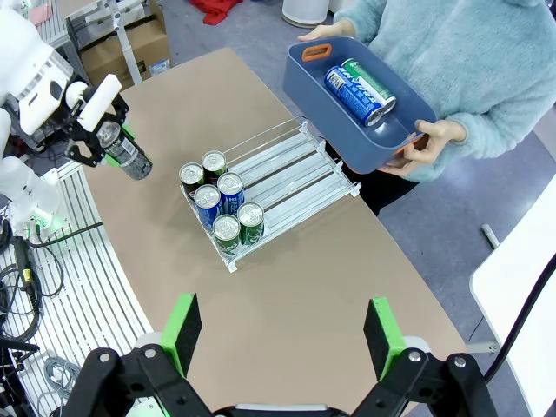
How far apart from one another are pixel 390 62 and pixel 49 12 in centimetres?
205.1

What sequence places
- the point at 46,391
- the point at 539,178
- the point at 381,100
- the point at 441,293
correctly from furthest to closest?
the point at 539,178 → the point at 441,293 → the point at 46,391 → the point at 381,100

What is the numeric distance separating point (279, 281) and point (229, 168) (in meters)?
0.306

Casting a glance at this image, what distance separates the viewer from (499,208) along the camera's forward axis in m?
1.890

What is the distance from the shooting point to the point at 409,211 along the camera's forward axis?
5.970 ft

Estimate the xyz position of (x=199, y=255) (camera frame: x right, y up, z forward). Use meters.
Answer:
(-0.177, -0.094, 0.695)

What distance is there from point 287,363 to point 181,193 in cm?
47.4

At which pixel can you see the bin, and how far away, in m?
[321, 113], 0.566 m

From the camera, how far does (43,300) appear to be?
2.376ft

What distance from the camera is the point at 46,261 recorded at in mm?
771

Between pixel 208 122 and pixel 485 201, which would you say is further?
pixel 485 201

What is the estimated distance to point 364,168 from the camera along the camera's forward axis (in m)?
0.549

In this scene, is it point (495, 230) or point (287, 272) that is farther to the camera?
point (495, 230)

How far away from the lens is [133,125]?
82.0 cm

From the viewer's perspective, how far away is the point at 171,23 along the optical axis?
228.0 cm

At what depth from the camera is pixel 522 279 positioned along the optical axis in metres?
0.743

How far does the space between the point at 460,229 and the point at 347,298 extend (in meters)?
1.533

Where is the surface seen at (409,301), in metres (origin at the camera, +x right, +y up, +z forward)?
(0.320, -0.210, 0.687)

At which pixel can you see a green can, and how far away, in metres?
[370,81], 0.573 metres

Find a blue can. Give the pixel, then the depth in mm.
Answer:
(347, 91), 573 mm
